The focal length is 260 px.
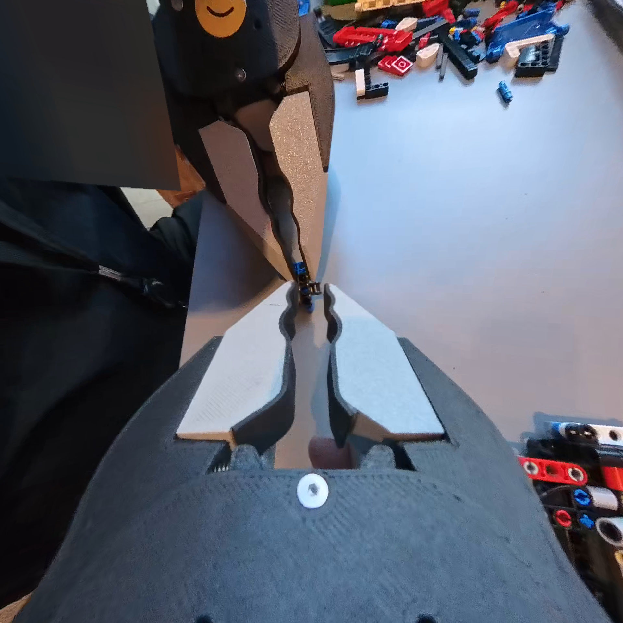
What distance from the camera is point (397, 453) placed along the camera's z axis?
62 millimetres

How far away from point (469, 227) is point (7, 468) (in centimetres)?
32.9

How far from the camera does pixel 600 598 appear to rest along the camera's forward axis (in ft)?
0.324

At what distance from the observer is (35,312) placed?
0.160 m

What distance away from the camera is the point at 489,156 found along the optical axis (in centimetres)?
21.1

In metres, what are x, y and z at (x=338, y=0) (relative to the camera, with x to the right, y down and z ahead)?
(0.035, -0.398, 0.334)

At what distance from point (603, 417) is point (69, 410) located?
0.306m

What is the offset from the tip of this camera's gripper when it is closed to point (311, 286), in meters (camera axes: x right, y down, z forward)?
(0.001, -0.003, 0.022)

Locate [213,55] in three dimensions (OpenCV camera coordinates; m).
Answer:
(-0.050, -0.131, 0.134)

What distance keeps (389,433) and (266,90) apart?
0.178 metres

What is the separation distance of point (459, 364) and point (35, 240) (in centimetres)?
27.3

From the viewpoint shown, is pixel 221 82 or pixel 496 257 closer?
pixel 221 82

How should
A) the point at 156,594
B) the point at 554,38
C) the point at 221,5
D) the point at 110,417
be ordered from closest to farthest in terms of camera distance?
the point at 156,594 < the point at 221,5 < the point at 110,417 < the point at 554,38

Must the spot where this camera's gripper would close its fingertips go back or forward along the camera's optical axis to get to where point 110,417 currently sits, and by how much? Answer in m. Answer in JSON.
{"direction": "forward", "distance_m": 0.034}

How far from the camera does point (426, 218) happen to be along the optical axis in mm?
200

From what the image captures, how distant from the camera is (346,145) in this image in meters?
0.244

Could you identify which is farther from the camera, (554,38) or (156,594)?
(554,38)

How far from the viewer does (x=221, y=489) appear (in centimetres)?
5.0

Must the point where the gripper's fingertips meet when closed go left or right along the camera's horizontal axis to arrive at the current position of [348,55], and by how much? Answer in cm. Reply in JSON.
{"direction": "right", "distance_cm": 3.9}

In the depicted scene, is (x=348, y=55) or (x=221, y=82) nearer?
(x=221, y=82)

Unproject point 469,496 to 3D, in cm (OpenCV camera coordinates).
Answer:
(3.2, 3.7, 5.3)

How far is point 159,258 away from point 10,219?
4.12 inches

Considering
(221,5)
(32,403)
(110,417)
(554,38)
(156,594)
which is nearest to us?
(156,594)

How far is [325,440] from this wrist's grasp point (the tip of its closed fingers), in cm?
9.1

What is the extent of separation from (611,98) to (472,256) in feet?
0.615

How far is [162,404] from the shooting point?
2.77 inches

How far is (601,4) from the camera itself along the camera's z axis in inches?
9.90
